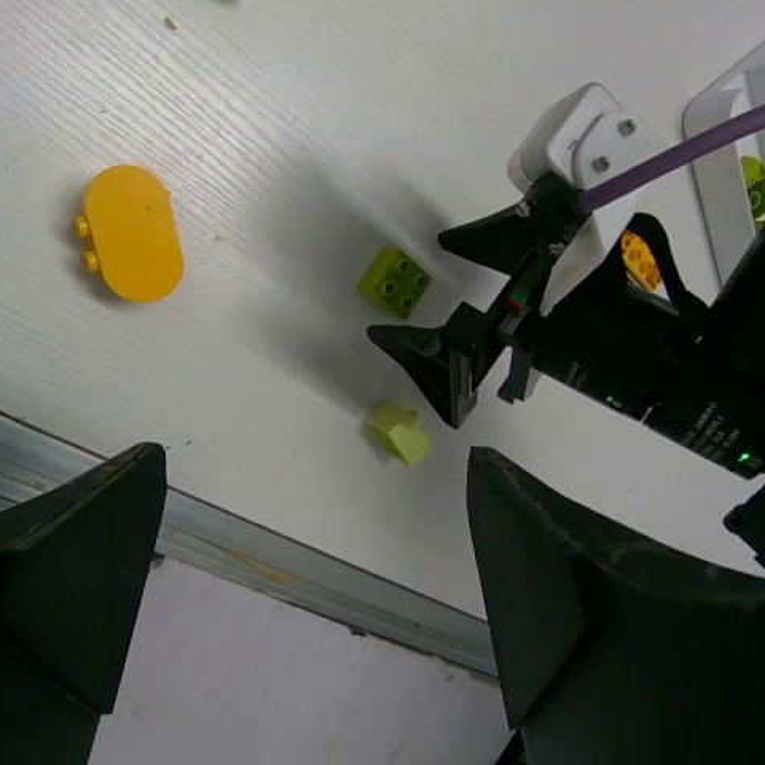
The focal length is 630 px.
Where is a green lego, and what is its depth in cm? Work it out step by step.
Position in the image: (396, 282)
Edges: (371, 266), (419, 298)
Apparent size = sqrt((419 - 371)^2 + (298 - 266)^2) = 58 px
True size: about 3.5 cm
Depth = focal length * true size / apparent size = 630 * 3.5 / 58 = 38.0 cm
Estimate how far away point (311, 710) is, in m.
0.436
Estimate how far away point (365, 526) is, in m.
0.428
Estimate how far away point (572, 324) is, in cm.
28.3
